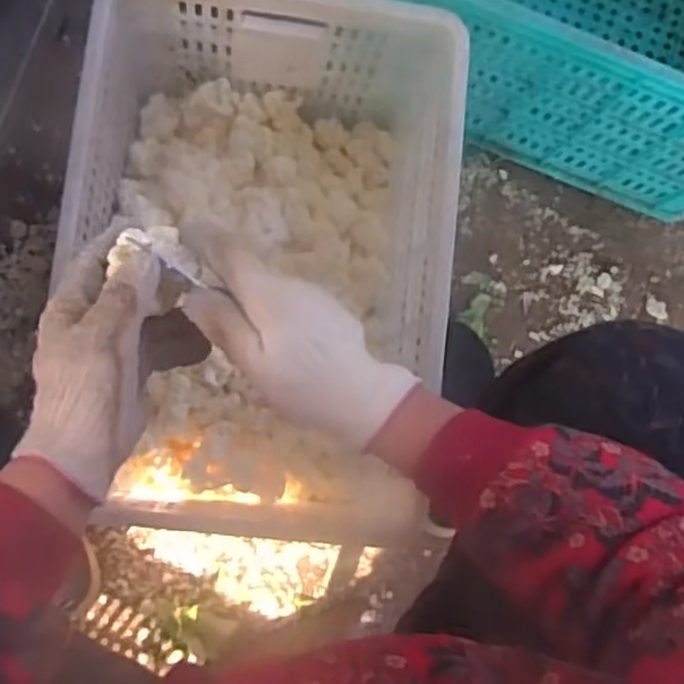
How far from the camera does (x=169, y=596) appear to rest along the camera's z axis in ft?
2.910

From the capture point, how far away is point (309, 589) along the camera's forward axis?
3.030ft

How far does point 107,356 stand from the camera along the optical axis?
1.447ft

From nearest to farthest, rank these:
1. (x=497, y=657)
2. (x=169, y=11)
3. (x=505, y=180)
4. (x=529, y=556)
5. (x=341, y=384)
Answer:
(x=497, y=657) → (x=529, y=556) → (x=341, y=384) → (x=169, y=11) → (x=505, y=180)

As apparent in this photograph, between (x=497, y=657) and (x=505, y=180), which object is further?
(x=505, y=180)

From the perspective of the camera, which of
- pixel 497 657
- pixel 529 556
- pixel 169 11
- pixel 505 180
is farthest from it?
pixel 505 180

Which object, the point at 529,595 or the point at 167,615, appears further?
the point at 167,615

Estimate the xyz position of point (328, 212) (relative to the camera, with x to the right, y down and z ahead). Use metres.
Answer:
(-0.015, -0.146, 0.869)

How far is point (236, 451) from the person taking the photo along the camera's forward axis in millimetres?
810

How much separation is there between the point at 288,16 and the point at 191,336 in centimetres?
40.9

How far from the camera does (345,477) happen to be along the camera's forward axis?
0.915 m

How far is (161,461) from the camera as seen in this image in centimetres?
79.6

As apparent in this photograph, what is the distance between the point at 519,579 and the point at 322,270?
0.480m

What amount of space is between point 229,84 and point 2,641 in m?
0.642

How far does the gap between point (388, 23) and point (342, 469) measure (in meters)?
0.489

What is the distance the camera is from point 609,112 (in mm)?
860

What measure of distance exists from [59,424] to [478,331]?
2.138 ft

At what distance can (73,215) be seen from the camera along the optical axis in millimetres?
674

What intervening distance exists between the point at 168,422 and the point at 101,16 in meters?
0.391

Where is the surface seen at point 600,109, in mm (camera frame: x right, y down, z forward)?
(280, -252, 856)

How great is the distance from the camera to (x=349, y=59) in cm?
82.9

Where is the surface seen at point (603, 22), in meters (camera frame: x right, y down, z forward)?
(0.346, -0.426, 1.054)

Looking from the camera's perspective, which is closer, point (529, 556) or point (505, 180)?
point (529, 556)
